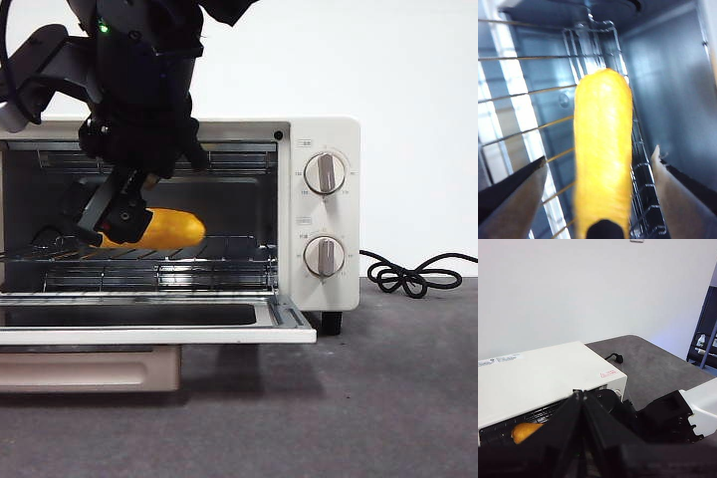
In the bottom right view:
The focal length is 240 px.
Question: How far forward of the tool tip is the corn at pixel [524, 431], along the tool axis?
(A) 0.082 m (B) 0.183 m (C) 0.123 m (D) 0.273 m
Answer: (D)

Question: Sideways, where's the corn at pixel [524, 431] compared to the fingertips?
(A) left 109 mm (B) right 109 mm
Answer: (A)

